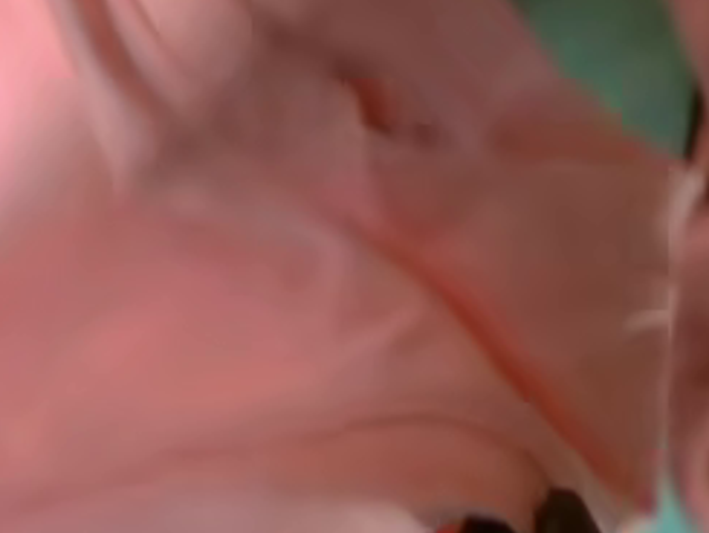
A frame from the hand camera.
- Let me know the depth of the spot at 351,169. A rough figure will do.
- 169 mm
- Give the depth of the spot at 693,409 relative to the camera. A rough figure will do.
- 201 mm
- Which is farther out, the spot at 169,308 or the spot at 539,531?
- the spot at 169,308
